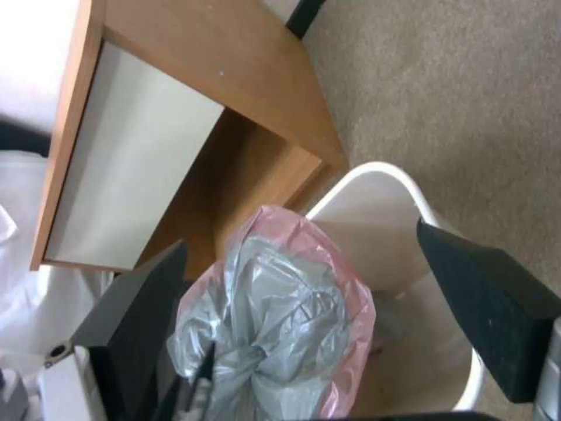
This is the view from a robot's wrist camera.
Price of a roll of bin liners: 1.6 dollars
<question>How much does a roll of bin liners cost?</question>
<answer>1.6 dollars</answer>
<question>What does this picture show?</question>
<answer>It shows a gripper's view of a bundled plastic bag at a white bin, next to wooden furniture on a carpet.</answer>
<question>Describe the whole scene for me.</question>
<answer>A gripper with two dark fingers is over a white bin on a carpeted floor, with a tied grey plastic bag and some pink plastic near its left finger. Beside the bin is a piece of wooden furniture with a pale panel and an open space. White plastic or fabric is visible at the left edge.</answer>
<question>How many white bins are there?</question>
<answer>There is one white bin.</answer>
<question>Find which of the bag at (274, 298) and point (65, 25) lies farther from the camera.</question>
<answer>point (65, 25)</answer>
